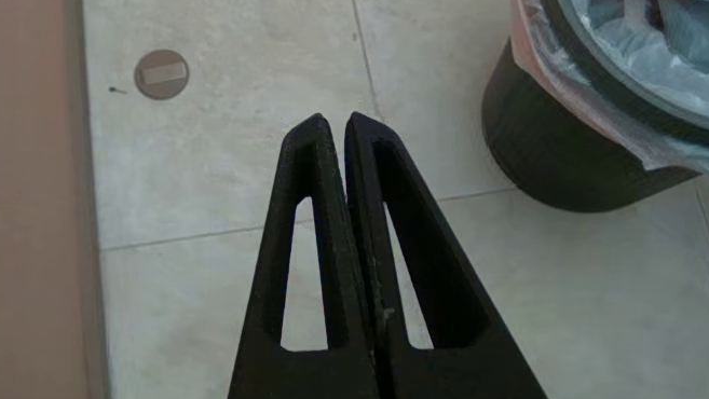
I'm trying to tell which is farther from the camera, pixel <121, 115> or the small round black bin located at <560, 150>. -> Looks like pixel <121, 115>.
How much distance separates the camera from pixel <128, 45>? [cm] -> Close to 75.9 cm.
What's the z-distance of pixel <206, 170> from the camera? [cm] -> Roughly 71.3 cm from the viewpoint.
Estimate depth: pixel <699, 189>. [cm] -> 76.7 cm, roughly.
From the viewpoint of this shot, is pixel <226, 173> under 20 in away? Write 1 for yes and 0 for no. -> 0
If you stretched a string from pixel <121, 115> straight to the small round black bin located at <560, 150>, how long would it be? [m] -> 0.439 m or so.
